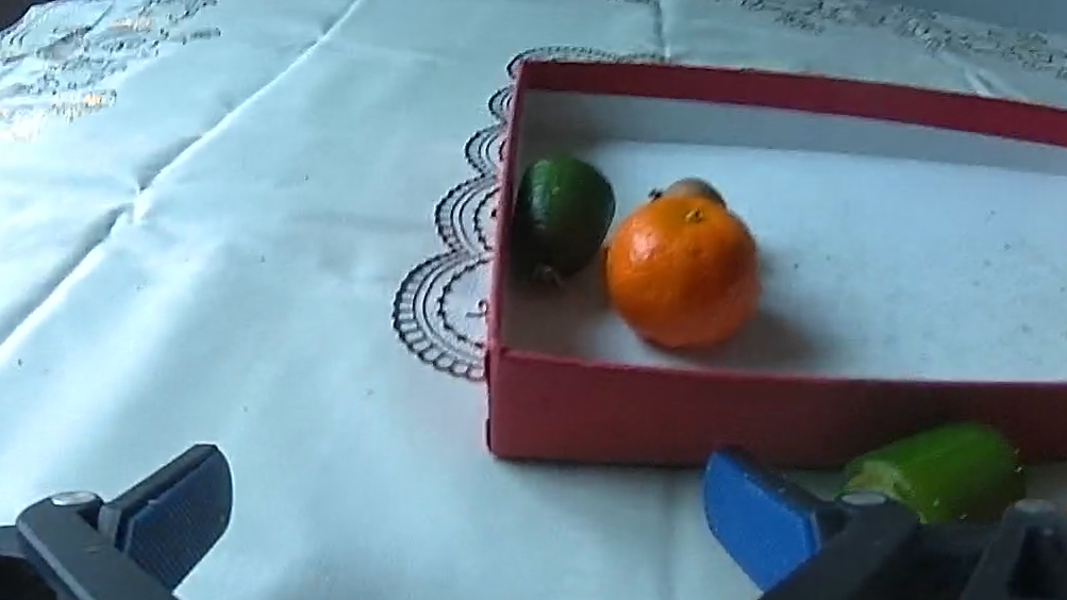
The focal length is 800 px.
Prompt: Compute the depth of the cut green fruit seen at (961, 468) in camera coordinates. Answer in a sentence.
Response: It's about 0.138 m away.

Prompt: The large orange seen at (683, 262) width? Tell me briefly.
Response: Looks like 0.041 m.

Prompt: How far is the red box seen at (944, 243) from the cut green fruit seen at (961, 468)? Answer in a sentence.
Response: The distance is about 0.152 m.

Prompt: quick check: the large orange seen at (683, 262) or the red box seen at (944, 243) closer to cam? Answer in a sentence.
Response: That would be the large orange.

